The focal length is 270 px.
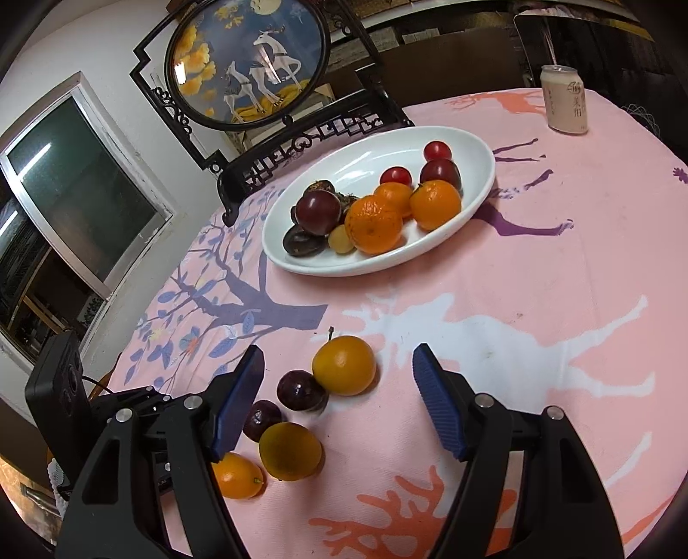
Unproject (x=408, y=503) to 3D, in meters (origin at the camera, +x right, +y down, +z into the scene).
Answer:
(0.034, 0.113, 0.095)

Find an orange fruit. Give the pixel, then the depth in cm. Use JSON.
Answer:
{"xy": [344, 364], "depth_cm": 13.7}

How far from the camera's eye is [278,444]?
0.12 m

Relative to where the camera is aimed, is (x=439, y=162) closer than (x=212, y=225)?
Yes

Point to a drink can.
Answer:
(564,100)

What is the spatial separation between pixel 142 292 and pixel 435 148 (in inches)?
52.25

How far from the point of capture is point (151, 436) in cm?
5.8

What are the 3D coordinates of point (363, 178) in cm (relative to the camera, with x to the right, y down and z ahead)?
(2.9, -13.1, 32.0)

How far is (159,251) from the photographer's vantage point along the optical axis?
109.7 cm

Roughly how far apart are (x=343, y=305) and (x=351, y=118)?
14.97 inches

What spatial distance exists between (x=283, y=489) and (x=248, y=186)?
524 mm

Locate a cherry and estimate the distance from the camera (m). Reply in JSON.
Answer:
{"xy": [300, 390], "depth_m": 0.149}

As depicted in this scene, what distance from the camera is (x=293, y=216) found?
0.875 ft

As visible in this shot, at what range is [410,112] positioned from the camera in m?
0.45

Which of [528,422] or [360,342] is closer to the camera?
[528,422]

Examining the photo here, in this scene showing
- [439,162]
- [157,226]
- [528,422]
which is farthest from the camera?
[157,226]

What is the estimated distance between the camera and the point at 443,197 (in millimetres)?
175

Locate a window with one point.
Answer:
(65,194)

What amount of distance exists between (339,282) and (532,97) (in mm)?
491

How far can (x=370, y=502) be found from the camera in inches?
4.04

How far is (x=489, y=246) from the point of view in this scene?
174mm
